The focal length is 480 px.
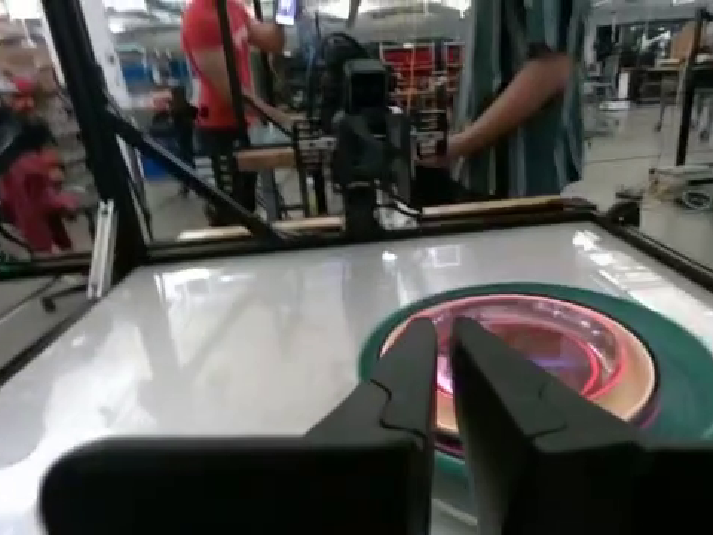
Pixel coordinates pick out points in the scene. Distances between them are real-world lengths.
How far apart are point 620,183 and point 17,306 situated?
4.093 meters

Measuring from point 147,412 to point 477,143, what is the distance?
2.714 ft

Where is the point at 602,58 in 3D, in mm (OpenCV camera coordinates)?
(2526, -2144, 4736)

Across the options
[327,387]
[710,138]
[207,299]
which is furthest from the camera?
[710,138]

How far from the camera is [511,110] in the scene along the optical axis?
968mm

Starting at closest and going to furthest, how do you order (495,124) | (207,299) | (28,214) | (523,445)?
(523,445), (207,299), (495,124), (28,214)

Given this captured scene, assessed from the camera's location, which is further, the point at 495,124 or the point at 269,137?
the point at 269,137

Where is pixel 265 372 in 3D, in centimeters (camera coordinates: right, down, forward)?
(-8.3, 9.7, 45.4)

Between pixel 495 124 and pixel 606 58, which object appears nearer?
pixel 495 124

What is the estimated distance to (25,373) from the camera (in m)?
0.506

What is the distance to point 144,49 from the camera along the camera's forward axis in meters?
4.332

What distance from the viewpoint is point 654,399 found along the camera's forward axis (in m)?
0.272

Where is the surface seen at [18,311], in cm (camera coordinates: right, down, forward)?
(-44.5, 5.8, 66.8)

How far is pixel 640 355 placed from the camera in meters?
0.311

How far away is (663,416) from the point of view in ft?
0.904

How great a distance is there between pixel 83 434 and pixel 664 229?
3580 millimetres

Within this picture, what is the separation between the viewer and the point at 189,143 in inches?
91.74

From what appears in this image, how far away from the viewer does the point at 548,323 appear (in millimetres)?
392

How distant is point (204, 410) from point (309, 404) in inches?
3.49

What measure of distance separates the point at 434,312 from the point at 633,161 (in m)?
4.885

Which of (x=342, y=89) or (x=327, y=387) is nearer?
(x=327, y=387)

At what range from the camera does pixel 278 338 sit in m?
0.513
